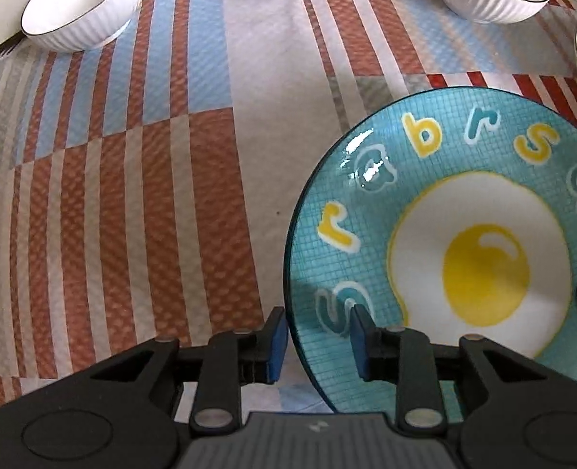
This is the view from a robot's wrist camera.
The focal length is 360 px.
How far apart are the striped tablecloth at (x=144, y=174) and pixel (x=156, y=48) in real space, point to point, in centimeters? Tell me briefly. It's about 11 cm.
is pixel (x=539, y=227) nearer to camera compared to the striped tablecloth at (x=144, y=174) Yes
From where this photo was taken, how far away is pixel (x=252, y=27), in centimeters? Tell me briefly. I'd say 24 cm.
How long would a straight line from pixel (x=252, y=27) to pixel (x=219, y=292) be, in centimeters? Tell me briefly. Best guess: 20 cm.
